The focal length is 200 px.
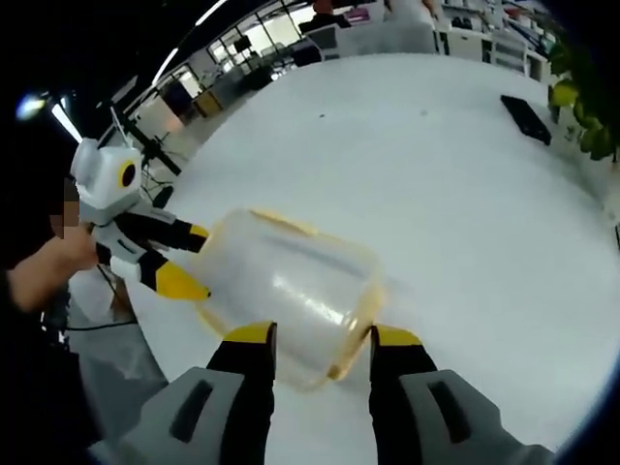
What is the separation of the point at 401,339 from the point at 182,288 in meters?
0.157

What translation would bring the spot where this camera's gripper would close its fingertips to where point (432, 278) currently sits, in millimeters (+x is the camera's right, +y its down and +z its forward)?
(97, -15, 43)

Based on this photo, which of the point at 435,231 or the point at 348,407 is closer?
the point at 348,407

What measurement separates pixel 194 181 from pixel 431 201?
543mm

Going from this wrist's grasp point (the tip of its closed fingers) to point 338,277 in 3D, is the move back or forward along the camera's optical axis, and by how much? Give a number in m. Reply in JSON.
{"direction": "forward", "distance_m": 0.054}

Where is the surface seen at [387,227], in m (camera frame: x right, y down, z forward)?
(0.074, -0.009, 0.214)

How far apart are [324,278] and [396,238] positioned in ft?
0.285

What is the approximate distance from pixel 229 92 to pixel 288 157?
5127mm

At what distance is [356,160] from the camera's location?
279mm

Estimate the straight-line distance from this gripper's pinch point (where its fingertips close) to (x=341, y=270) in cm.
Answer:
6.3

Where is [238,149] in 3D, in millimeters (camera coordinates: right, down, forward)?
(-195, -212, 447)

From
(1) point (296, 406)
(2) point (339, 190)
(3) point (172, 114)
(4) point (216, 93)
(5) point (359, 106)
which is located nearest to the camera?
(1) point (296, 406)

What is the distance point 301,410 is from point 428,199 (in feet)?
0.869

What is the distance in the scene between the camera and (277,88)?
65.0 centimetres

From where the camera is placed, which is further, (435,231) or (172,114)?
(172,114)

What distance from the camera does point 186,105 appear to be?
3.918 metres

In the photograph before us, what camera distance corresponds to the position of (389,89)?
36.7cm

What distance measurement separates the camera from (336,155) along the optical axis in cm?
30.0

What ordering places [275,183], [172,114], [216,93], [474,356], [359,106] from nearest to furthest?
[474,356]
[275,183]
[359,106]
[216,93]
[172,114]

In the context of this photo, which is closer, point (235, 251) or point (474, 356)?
point (474, 356)

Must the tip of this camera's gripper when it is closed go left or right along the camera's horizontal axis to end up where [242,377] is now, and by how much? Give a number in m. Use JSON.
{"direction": "left", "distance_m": 0.037}

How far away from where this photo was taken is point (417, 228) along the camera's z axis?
0.655 ft

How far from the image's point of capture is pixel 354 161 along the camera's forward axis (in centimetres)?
28.0

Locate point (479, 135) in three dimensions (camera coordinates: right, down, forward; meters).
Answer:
(0.259, -0.162, 0.224)

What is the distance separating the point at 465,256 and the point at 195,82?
20.404ft

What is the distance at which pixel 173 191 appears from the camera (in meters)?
0.513

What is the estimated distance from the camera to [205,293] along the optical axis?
0.148 m
